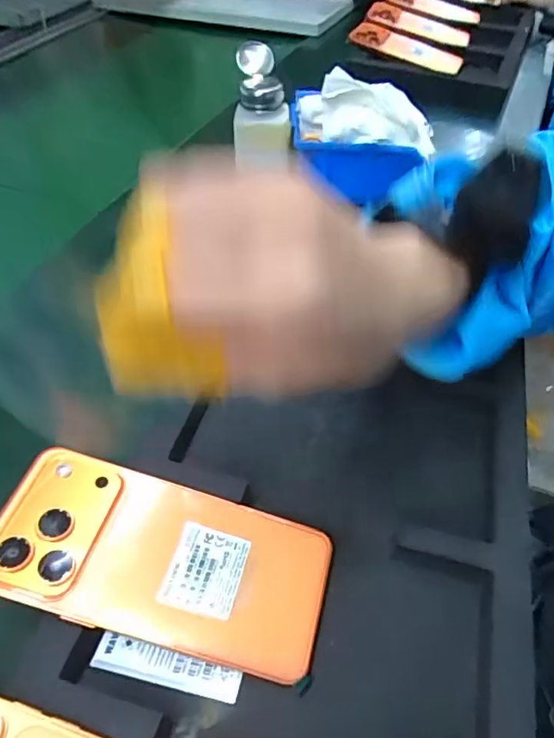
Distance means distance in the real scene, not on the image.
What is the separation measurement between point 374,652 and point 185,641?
0.092m

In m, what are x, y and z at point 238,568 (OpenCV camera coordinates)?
(-0.019, 0.102, 0.268)

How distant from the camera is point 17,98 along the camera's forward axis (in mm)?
1254

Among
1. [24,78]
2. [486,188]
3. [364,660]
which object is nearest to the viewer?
[486,188]

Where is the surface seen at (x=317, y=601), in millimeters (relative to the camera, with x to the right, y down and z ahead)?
(22, 120, 269)

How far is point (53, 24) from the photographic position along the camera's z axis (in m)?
0.919

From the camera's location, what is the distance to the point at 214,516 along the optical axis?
283 mm

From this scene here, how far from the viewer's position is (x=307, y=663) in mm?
248

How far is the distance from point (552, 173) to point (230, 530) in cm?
26.7

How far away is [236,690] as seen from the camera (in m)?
0.246

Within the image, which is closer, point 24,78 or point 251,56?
point 251,56

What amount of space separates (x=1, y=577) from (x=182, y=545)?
81 millimetres

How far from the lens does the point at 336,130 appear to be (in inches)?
18.85

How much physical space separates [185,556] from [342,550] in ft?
0.279

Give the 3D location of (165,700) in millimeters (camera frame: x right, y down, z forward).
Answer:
(-51, 155, 247)

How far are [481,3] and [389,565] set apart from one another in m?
0.940

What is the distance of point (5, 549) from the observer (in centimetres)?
25.2

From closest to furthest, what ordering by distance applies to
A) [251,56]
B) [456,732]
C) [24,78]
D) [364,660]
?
[456,732] → [364,660] → [251,56] → [24,78]

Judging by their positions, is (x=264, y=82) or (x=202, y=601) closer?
(x=202, y=601)

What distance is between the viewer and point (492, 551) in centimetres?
26.7

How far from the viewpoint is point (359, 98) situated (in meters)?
0.476

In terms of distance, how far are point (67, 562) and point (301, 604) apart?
4.54 inches

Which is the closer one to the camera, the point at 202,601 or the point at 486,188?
the point at 486,188
